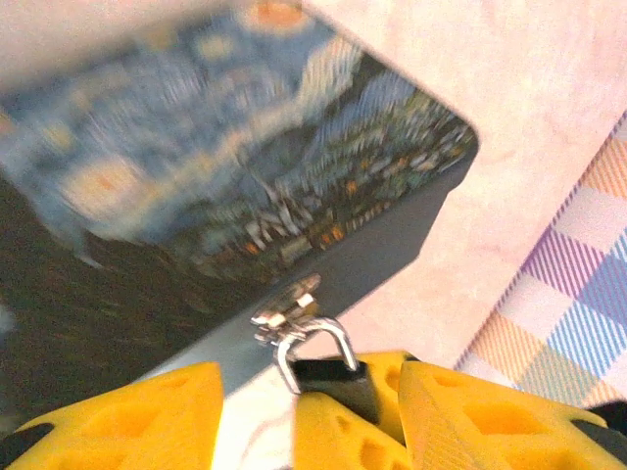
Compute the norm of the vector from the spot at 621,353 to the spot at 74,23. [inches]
About 29.7 inches.
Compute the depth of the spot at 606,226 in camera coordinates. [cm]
About 61.6 centimeters.
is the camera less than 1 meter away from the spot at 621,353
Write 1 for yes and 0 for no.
1
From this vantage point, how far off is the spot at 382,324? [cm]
About 44.4 centimeters.
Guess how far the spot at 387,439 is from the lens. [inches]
About 5.4 inches.
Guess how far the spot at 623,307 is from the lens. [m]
About 0.582 meters.
